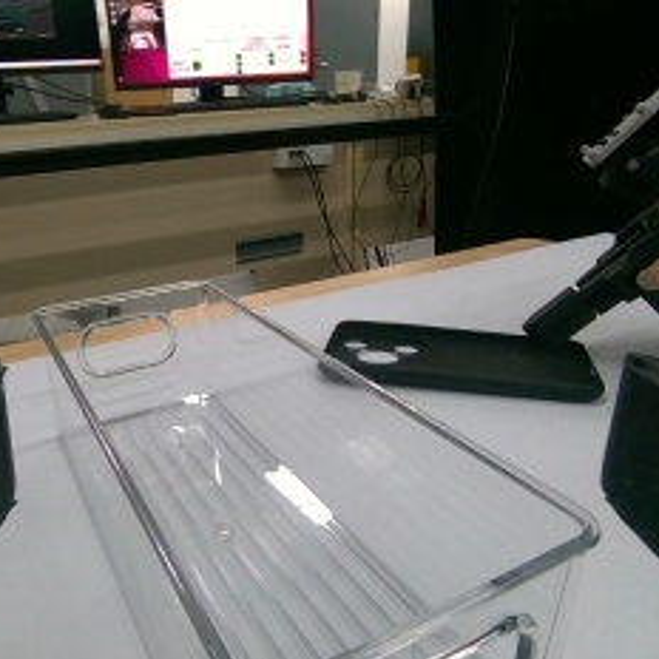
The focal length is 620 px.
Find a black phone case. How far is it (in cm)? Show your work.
Pixel: (467, 362)
Opposite edges: (328, 347), (596, 373)
Apparent size = √((596 − 328)² + (373 − 347)²) = 269 px
Physical size ≈ 16.8 cm
Distance = focal length × physical size / apparent size = 620 × 16.8 / 269 = 38.7 cm
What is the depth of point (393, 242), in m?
1.903
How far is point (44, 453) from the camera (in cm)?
32.6
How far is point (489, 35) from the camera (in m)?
1.388
